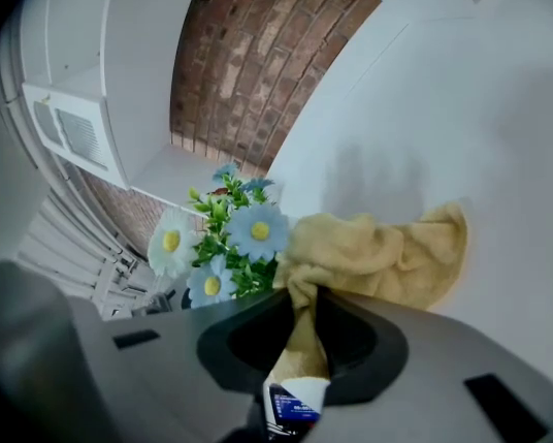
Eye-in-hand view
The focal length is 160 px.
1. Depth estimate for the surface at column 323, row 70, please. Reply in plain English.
It's about 32.6 cm away.
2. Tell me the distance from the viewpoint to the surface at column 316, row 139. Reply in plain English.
Looks like 42.7 cm.
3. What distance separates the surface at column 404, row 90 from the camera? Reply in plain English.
I'd estimate 14.2 cm.
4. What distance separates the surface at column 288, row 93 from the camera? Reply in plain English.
40.6 cm from the camera.
